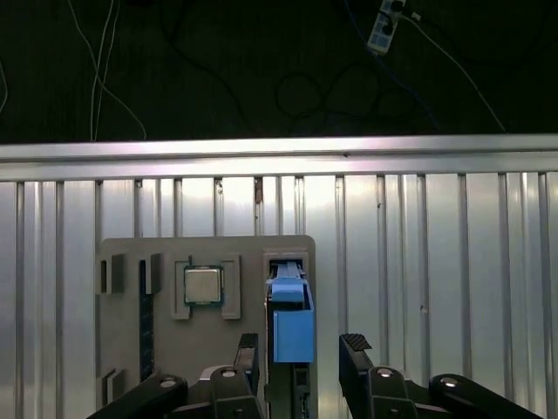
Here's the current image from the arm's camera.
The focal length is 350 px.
- Figure out the depth difference between the point at (277, 120) and the closer grey moulded holder at pixel (196, 345)
Give it in cm. Return JSON.
- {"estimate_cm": 85.2}
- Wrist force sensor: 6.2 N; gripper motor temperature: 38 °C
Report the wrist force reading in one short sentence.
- The wrist force reading is 6.2 N.
- What's the length of the vector from the spot at pixel (289, 326) to the grey moulded holder at pixel (196, 345), in cm? Return JSON.
- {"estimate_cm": 18.4}
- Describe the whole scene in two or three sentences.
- A moulded holder carrying a few parts, including a square chip, sits on a ribbed metal table. Two dark gripper fingers reach in from the bottom edge. Beyond the table is a dark floor with loose cables and a power strip.
- So which is further, the spot at pixel (289, 326) or the point at (26, 314)? Return JSON.
- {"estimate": "point at (26, 314)"}
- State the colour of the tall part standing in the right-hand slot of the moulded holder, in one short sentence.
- It is blue.
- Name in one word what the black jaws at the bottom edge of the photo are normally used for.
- Gripping
